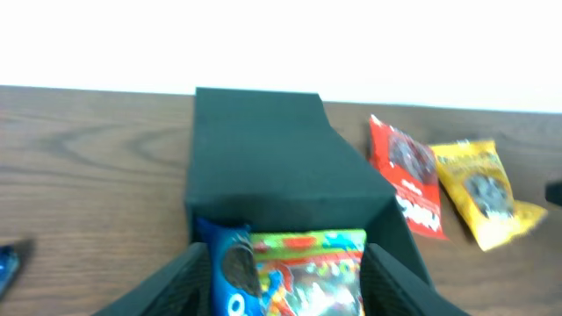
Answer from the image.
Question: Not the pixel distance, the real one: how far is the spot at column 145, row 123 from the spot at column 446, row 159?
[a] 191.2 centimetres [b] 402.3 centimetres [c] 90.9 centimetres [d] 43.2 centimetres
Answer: d

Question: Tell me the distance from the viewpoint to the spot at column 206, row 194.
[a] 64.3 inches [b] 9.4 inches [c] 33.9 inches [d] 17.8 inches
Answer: b

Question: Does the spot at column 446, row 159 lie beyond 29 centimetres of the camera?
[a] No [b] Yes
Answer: b

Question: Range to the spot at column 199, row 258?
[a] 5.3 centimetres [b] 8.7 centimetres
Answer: b

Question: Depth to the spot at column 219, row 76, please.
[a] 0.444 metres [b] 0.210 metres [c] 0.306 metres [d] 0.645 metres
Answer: a

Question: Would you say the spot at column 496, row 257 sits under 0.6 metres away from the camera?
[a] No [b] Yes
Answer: b

